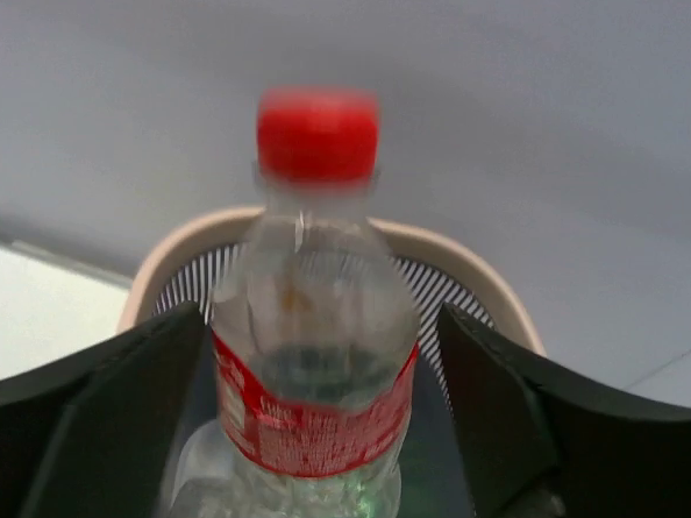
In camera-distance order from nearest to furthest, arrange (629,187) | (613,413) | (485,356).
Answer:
(613,413) < (485,356) < (629,187)

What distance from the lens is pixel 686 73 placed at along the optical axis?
0.32 meters

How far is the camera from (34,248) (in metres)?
0.58

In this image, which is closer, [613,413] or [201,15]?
[613,413]

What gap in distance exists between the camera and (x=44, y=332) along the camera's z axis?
50.8 cm

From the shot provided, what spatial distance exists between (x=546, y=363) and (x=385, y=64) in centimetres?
30.5

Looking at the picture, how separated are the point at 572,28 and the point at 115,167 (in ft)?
1.40

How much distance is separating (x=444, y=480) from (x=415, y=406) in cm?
6.6

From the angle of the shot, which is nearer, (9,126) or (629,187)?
(629,187)

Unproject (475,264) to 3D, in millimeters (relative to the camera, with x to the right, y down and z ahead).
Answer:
(94, 4, 330)

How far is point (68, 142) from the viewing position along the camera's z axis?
0.45 metres

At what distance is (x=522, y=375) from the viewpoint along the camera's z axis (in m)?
0.09

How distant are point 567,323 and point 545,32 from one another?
0.33m

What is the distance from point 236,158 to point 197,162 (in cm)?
4.3

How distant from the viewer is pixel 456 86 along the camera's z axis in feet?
1.16

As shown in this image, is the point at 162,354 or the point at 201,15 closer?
the point at 162,354

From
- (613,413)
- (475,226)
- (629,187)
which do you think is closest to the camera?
(613,413)

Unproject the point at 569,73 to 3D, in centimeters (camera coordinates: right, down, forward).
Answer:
(16.3, -13.4, 33.2)

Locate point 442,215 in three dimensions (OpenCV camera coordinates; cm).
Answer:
(9.4, -4.1, 44.2)

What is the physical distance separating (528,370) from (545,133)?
326 millimetres

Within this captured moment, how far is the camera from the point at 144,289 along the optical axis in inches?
9.38

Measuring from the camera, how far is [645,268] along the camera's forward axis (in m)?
0.45

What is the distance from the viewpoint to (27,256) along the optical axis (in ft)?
1.84
